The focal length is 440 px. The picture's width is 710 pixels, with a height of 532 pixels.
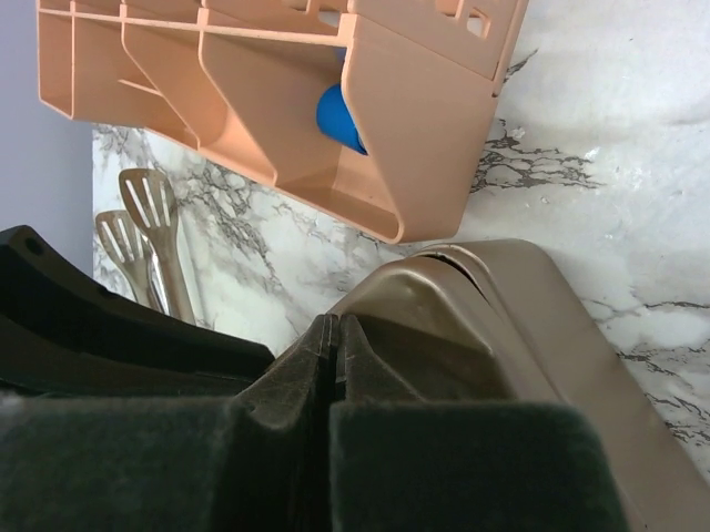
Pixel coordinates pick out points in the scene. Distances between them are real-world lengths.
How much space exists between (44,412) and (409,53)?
13.2cm

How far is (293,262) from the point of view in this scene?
0.281m

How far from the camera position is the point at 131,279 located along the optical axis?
0.402m

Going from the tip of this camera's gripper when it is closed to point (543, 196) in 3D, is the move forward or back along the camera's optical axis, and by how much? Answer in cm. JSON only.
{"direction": "forward", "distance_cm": 2.3}

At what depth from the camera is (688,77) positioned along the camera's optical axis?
0.138 meters

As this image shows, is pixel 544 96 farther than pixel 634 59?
Yes

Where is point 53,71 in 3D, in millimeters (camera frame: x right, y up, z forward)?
(-231, 150, 325)

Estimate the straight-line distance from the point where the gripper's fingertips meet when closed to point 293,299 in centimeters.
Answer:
14.1

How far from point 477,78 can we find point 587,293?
0.092 meters

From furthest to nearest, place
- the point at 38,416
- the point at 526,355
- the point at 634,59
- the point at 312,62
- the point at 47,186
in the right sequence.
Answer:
the point at 47,186
the point at 312,62
the point at 634,59
the point at 526,355
the point at 38,416

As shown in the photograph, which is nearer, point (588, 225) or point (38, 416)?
point (38, 416)

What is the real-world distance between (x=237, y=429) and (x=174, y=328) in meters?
0.169

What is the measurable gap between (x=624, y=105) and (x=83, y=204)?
616 millimetres

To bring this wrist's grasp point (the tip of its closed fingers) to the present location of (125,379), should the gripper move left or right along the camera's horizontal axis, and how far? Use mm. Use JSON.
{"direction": "left", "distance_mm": 78}

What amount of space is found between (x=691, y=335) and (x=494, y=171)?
93 millimetres

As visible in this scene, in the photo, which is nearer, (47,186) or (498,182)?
(498,182)

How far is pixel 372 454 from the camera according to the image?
0.030 m

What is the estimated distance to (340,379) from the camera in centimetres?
8.8

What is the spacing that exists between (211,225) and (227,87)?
0.183 m

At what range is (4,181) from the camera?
50.3cm

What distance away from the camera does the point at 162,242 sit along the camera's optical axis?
36.2 centimetres

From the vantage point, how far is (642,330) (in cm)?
15.3

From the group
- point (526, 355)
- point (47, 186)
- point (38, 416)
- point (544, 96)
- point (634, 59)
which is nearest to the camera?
point (38, 416)

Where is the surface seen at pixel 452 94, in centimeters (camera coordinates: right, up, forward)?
(3.4, 6.3, 15.6)

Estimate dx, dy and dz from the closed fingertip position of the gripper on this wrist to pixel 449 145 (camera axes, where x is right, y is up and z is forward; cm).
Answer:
(4.1, 6.7, 1.8)

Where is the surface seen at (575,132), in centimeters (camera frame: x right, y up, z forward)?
(8.1, 5.1, 16.2)

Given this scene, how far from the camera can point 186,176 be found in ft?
1.198
